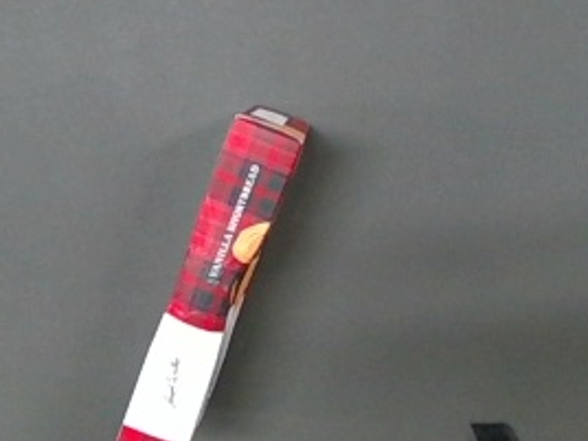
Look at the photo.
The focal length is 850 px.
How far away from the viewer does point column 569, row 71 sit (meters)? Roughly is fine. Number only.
0.55
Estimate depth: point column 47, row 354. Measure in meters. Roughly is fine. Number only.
0.60
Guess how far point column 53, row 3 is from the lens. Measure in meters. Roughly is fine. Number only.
0.55
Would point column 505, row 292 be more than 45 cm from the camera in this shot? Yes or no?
Yes.
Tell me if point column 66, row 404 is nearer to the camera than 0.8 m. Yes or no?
Yes.
